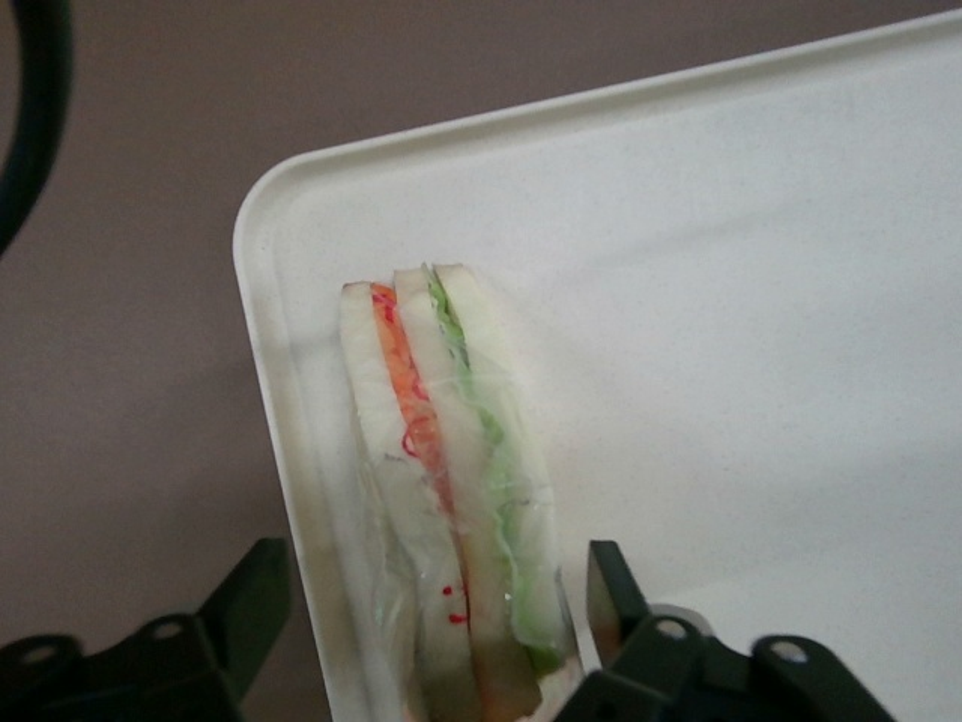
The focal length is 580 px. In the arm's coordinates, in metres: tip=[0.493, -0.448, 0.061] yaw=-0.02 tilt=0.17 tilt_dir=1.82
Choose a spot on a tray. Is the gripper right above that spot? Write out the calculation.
Tray: at (716, 251)
Where the gripper would land: (441, 555)
Offset right in the image: about 0.097 m
Offset up in the image: about 0.094 m
Image right, in the arm's axes = (cos(yaw), sin(yaw)) = (cos(-0.02), sin(-0.02)) = (1.000, -0.020)
Image up, in the arm's axes = (-sin(yaw), cos(yaw)) = (0.020, 1.000)
Move = offset right * image right + offset up * image up = 0.097 * (1.000, -0.020) + 0.094 * (0.020, 1.000) = (0.099, 0.092) m
New position = tip + move = (0.493, -0.448) + (0.099, 0.092) = (0.592, -0.356) m
Length of the move = sqrt(0.099^2 + 0.092^2) = 0.135 m
Lined up (within 0.02 m)? 0.135 >= 0.02, so no
